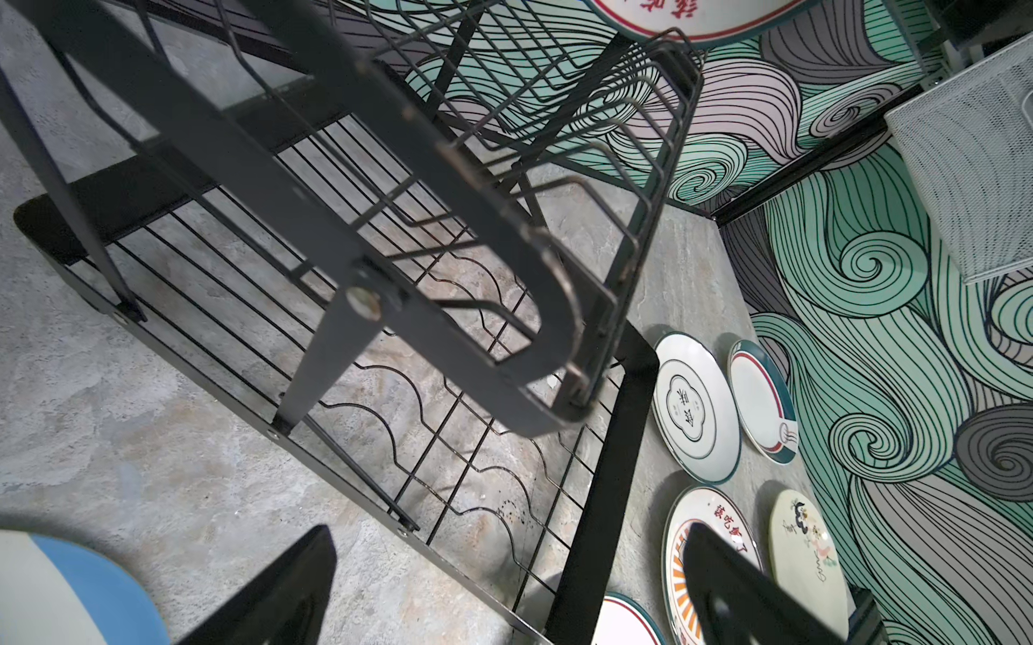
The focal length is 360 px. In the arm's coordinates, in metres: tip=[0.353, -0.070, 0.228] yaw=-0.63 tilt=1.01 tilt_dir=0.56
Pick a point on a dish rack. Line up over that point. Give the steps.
Dish rack: at (317, 243)
Where the gripper would land: (359, 518)
Gap right in the image ≈ -0.058 m
Gap up in the image ≈ 0.048 m
Image right, in the arm's axes = (cos(yaw), sin(yaw)) = (cos(-0.63), sin(-0.63)) = (0.808, -0.589)
Image up, in the arm's axes = (-sin(yaw), cos(yaw)) = (0.589, 0.808)
Move = gap right · image right + gap up · image up = -0.058 · (0.808, -0.589) + 0.048 · (0.589, 0.808) = (-0.019, 0.073) m
Goal = tip + move = (0.353, -0.070) + (-0.019, 0.073) = (0.334, 0.003) m
Length of the move = √((-0.019)² + 0.073²) = 0.075 m
Lined up before moving (within 0.02 m)? 0.075 ≥ 0.02, so no
